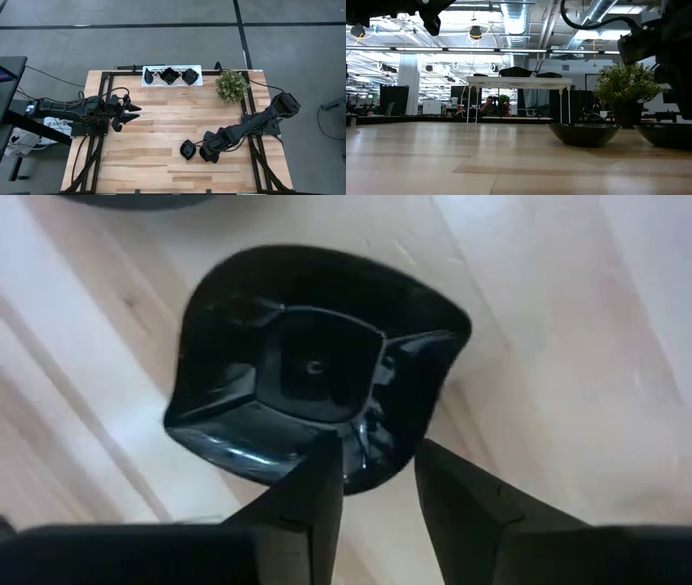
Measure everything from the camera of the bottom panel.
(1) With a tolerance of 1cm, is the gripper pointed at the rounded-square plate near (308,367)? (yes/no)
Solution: no
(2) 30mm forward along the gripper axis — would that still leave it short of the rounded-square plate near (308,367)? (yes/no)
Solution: no
